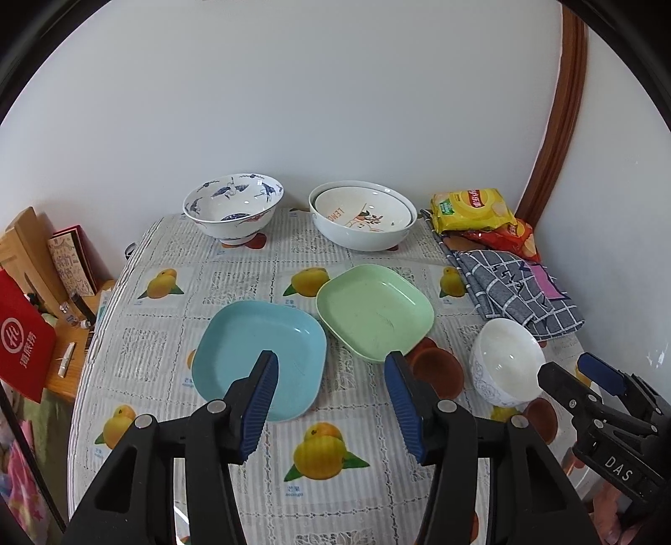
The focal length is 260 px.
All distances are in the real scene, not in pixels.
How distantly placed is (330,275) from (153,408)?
1.019 ft

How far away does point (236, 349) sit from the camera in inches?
11.36

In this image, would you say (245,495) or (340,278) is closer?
(245,495)

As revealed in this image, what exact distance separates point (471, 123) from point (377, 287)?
44.7cm

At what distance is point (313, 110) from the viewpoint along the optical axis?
401mm

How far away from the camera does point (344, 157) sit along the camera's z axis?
0.477 meters

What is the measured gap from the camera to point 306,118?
1.353ft

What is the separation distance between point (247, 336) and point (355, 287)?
17.2 cm

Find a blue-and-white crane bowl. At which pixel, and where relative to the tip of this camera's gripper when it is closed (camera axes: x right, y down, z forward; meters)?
(232, 208), offset (-0.197, -0.202, 0.339)

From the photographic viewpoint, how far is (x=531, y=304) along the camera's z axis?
1.192ft

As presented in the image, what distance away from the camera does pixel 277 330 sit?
0.309m

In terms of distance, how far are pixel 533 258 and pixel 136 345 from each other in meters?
0.743

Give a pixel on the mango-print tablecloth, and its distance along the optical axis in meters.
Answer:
[163,331], 0.299 meters

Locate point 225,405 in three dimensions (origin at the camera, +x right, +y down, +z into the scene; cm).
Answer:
(-3.5, 3.7, 7.5)

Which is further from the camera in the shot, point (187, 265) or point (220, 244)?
point (220, 244)

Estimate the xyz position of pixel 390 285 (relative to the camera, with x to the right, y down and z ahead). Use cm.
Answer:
(9.1, -1.0, 39.0)

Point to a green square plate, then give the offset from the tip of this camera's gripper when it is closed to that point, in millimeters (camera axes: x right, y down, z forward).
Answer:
(373,310), offset (59, -8, 229)

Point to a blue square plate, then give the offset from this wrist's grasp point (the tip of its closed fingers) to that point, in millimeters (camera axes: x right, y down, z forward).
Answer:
[251, 331], offset (-98, 14, 175)

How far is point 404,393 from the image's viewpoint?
8.7cm

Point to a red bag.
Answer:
(24, 352)

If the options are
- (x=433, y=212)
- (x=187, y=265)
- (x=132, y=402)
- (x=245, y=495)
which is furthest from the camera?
(x=433, y=212)

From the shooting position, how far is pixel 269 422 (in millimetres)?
246
